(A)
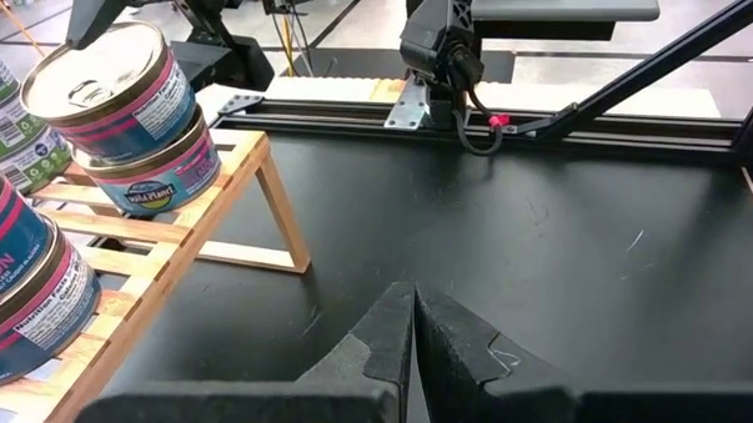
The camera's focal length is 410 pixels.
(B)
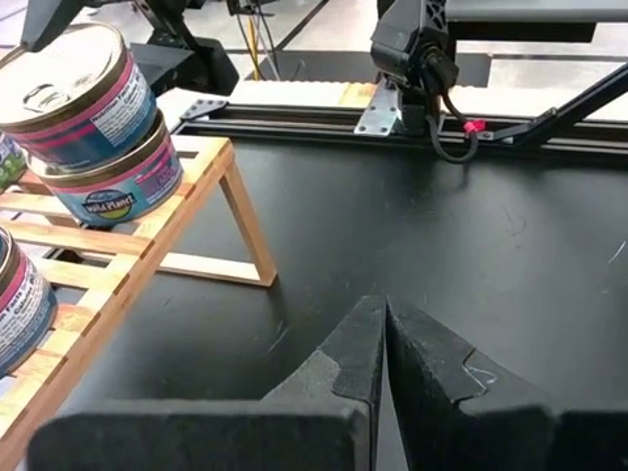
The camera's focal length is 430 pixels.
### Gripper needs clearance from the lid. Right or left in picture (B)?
right

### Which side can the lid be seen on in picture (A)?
left

